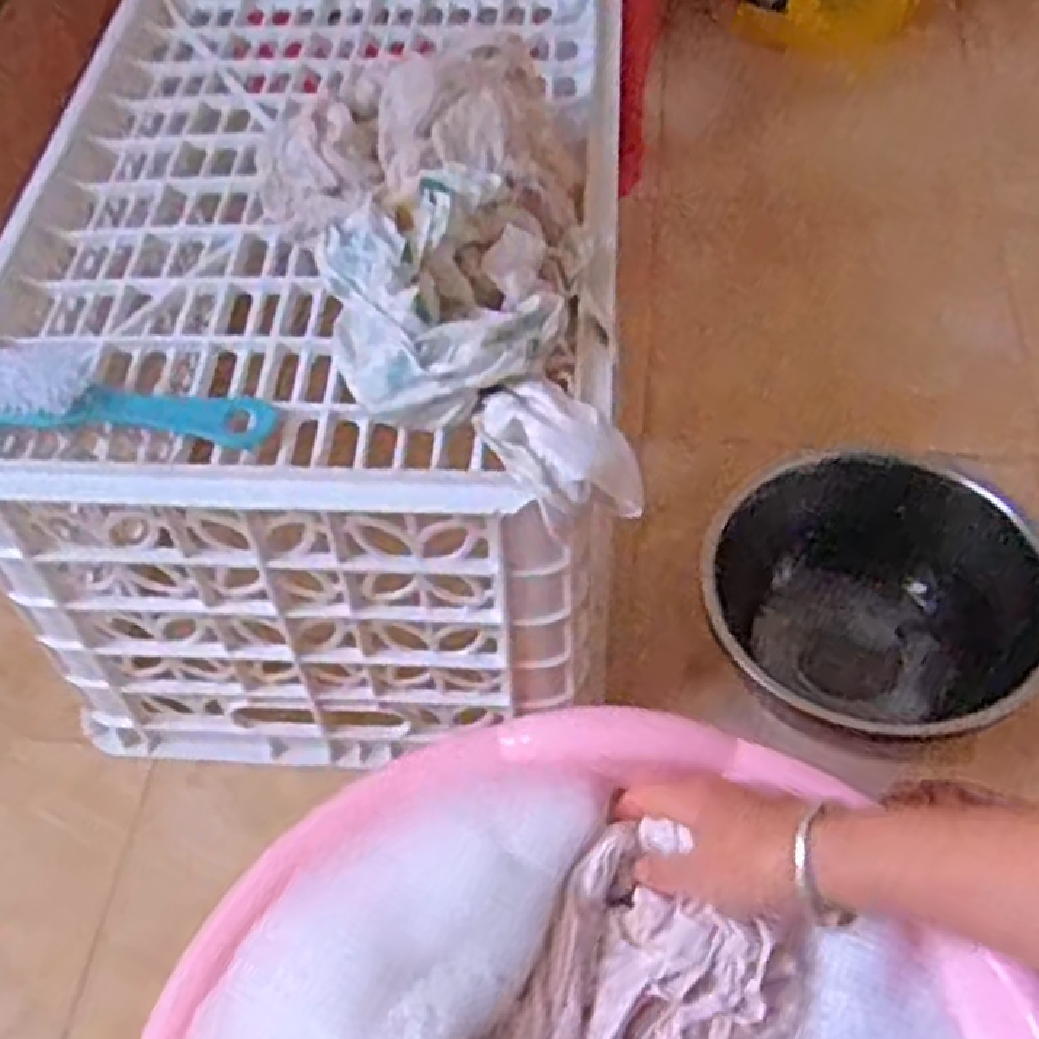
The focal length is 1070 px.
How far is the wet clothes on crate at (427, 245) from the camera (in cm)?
51.3
